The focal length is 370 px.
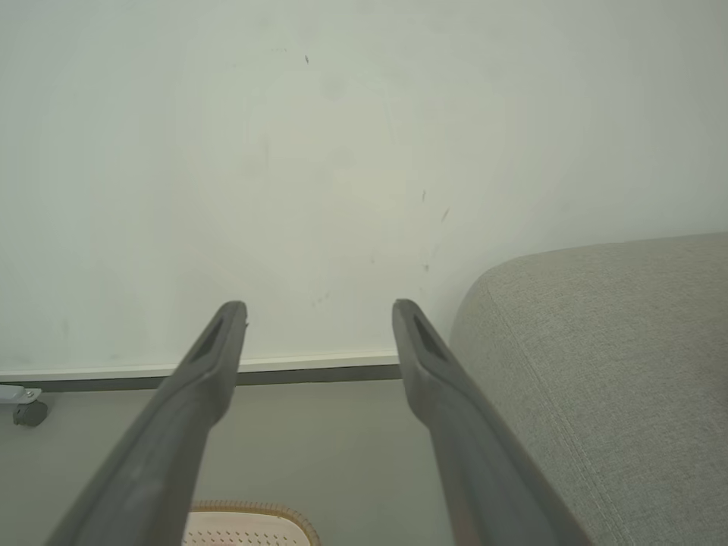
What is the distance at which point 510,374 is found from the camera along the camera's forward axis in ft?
1.15

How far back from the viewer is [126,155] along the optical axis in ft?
1.84

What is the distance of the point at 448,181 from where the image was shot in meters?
0.57

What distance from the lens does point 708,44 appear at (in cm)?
48.8

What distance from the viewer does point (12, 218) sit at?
1.989ft

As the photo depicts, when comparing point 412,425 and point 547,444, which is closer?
point 547,444

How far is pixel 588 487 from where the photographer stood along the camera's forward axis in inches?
9.29

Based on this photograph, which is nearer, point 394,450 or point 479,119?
point 479,119

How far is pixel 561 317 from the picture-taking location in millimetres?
356

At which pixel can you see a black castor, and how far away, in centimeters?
(32,412), 69.7 centimeters

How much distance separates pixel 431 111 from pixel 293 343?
0.47 m

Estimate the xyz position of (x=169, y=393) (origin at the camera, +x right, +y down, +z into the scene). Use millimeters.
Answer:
(-41, 25, 72)

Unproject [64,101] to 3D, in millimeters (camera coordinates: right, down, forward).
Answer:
(-454, -262, 525)

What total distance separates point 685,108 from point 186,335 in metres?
0.89

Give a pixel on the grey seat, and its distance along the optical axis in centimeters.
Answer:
[607, 365], 29.4 centimeters

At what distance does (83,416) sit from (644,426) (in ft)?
3.19

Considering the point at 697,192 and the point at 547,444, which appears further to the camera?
the point at 697,192

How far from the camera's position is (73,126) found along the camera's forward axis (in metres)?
0.54

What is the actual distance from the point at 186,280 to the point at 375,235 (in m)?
0.36
